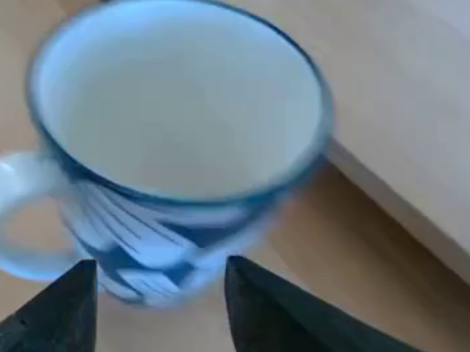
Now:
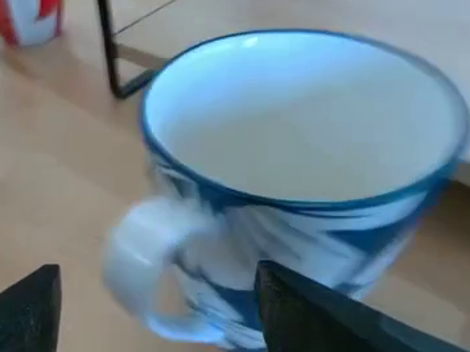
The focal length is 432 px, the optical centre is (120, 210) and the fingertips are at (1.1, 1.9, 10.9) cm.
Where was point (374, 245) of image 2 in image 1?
[206, 239]
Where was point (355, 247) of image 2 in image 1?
[187, 239]
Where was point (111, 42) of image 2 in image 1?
out of view
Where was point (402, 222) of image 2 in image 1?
[236, 225]
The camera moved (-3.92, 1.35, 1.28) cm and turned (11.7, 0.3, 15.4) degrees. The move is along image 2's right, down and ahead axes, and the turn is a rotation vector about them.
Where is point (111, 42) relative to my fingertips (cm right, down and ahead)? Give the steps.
Match in image 1: out of view, so can't triangulate
Depth ≈ 29.2 cm
Right of the camera = (x − centre x) × depth ÷ focal length = (111 − 120) × 29.2 ÷ 432 = -0.6 cm
Down from the camera = (y − centre y) × depth ÷ focal length = (42 − 210) × 29.2 ÷ 432 = -11.4 cm
Offset = (right, down, depth) − fingertips = (-0.6, -11.4, 29.2) − (1.1, 1.9, 10.9) = (-1.7, -13.3, 18.3) cm
Would the fingertips close on that exact spot? no
